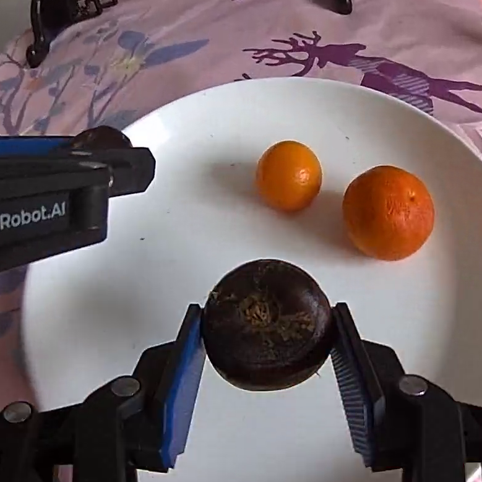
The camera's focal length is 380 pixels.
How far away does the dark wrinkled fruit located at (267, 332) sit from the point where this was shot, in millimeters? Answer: 104 millimeters.
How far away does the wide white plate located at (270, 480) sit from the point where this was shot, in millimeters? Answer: 133 millimeters.
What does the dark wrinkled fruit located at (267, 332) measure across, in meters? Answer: 0.038 meters.
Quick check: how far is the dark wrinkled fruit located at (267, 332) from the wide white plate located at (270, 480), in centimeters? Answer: 8.4 centimeters.
